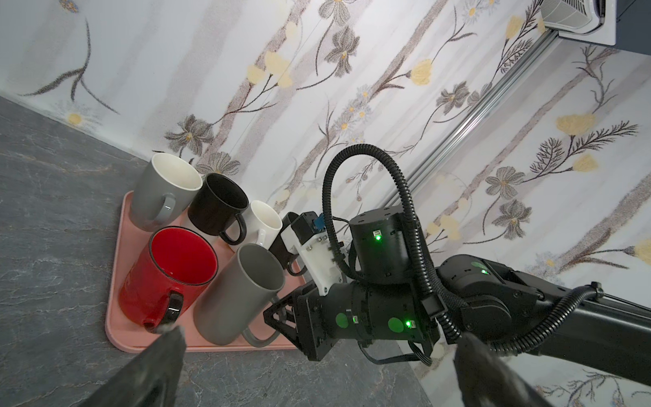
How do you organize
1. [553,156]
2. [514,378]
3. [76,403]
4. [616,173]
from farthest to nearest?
[553,156] > [616,173] > [76,403] > [514,378]

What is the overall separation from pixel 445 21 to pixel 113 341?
36.13 inches

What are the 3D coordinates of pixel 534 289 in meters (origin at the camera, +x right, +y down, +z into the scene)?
(0.181, 0.069, 0.245)

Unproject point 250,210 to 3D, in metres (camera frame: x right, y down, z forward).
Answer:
(-0.147, 0.012, 0.533)

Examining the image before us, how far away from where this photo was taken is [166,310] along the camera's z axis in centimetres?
28.4

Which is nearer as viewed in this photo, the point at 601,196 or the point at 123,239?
the point at 123,239

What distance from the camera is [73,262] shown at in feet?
1.070

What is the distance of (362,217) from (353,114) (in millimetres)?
561

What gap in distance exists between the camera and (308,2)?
56.4cm

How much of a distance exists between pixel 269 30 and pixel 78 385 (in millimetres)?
603

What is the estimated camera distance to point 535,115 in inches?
32.49

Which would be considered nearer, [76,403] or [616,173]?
[76,403]

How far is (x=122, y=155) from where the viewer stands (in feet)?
1.691

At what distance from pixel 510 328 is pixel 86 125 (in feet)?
2.394

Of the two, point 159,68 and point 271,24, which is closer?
point 159,68

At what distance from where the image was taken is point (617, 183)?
66.2 centimetres

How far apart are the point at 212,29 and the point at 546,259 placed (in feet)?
3.021

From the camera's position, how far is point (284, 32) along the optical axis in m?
0.580

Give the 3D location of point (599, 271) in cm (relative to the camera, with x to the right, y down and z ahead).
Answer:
(61.8, 14.1, 64.0)

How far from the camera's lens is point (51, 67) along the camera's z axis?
45.2 centimetres

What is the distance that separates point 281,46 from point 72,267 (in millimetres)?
527

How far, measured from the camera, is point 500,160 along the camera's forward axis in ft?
2.793

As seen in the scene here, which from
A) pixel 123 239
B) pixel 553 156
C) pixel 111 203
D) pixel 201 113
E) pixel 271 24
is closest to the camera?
pixel 123 239
